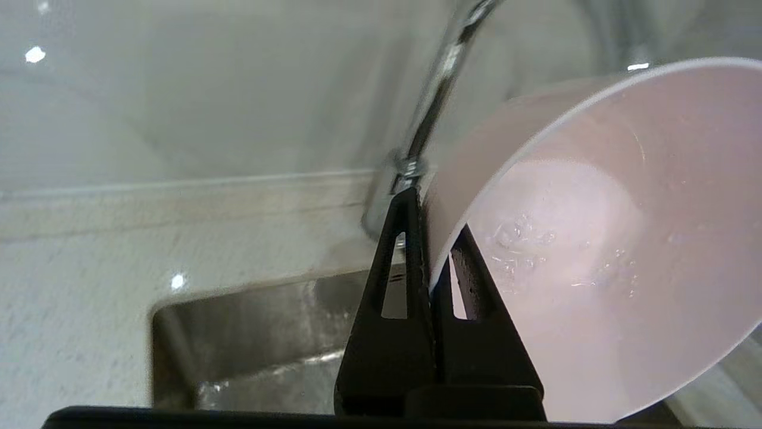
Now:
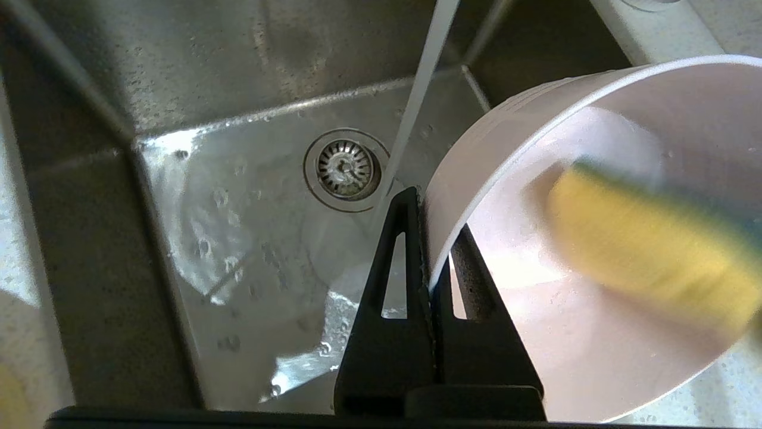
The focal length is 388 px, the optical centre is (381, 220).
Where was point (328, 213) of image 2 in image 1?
out of view
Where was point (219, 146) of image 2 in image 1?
[286, 383]
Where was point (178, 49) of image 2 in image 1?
[279, 319]
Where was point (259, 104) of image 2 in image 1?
[326, 346]
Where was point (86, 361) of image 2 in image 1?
out of view
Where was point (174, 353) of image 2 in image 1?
out of view
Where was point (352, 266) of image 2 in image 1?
out of view
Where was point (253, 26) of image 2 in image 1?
[340, 302]
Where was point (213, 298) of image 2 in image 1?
out of view
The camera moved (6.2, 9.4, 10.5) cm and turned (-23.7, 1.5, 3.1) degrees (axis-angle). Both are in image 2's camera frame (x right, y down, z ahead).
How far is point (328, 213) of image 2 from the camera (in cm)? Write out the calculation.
In image 1: out of view, so can't triangulate
Depth by eye ≈ 49.0 cm
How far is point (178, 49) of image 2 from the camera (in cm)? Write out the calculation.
In image 1: (279, 319)
Lens distortion: small
Corrected for the turn = (279, 319) rotated by (23.7, -1.5, -3.1) degrees = (271, 162)
Shift in y = 162 − 49 = 113 px
Pixels from centre = 162 − 220 = -58 px
Depth = (focal length × move down − pixels from centre × move ahead) ÷ shift = (388 × 9.4 − (-58) × 10.5) ÷ 113 = (3647.2 − (-609)) ÷ 113 = 4256.2 ÷ 113 = 37.7 cm
